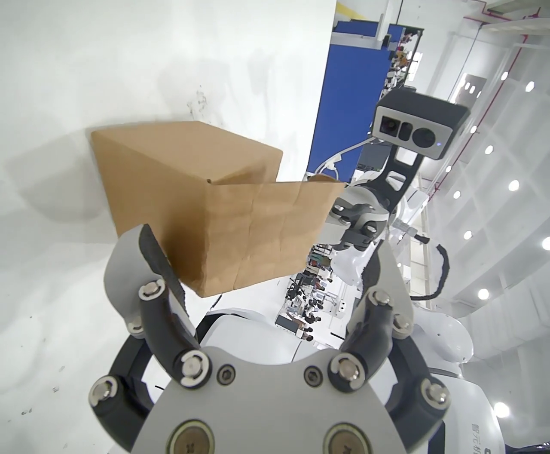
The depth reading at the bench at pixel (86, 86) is 9.8 cm.
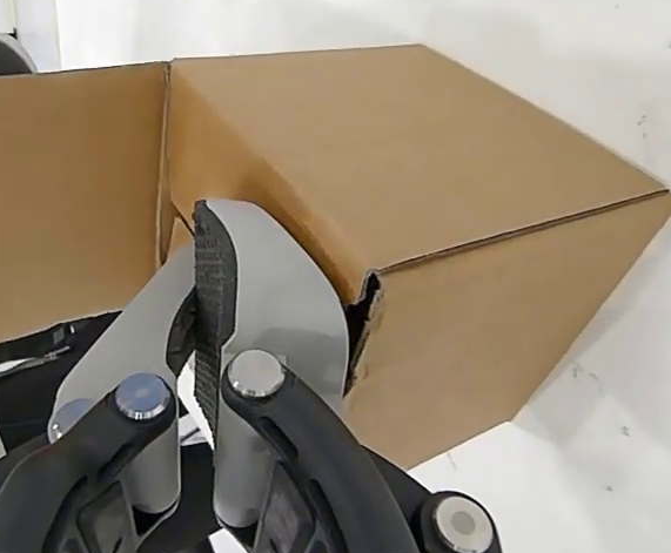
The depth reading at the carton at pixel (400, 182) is 10.3 cm.
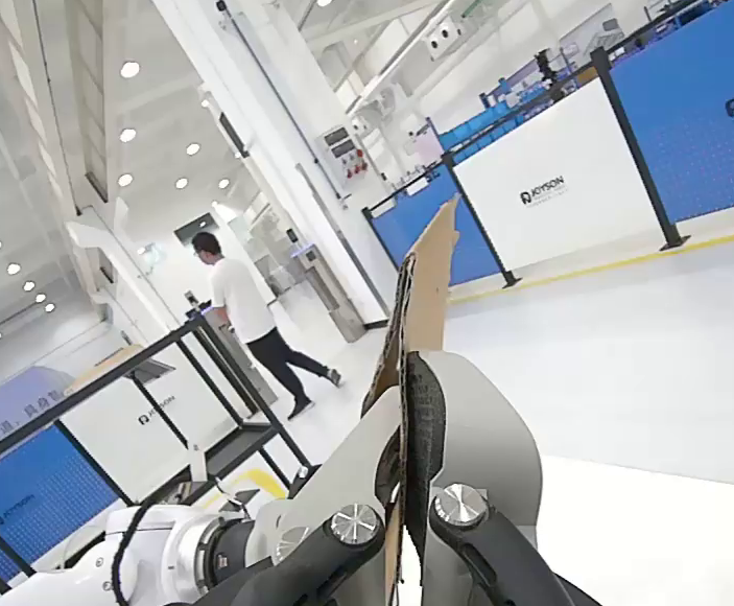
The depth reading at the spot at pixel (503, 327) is 328.5 cm.
